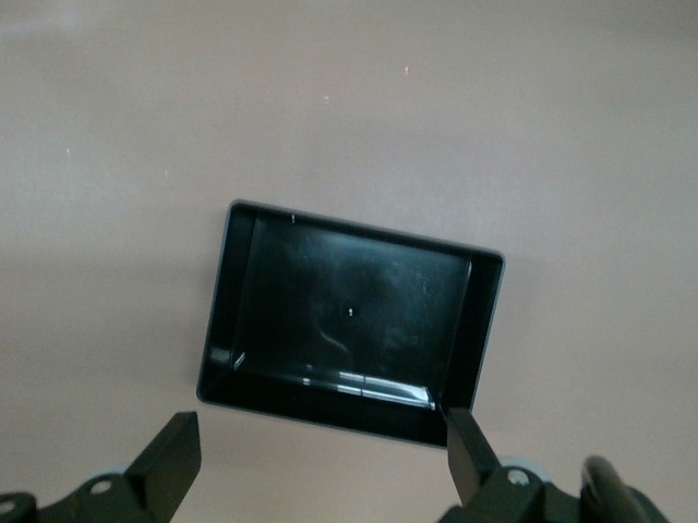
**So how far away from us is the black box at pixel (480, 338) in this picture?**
0.505 meters

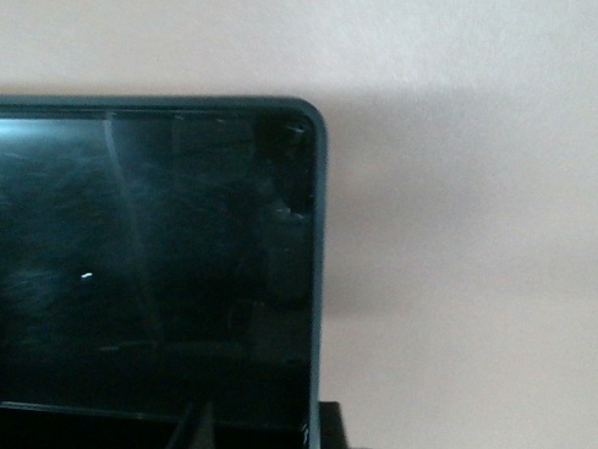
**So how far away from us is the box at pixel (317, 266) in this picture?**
0.211 meters

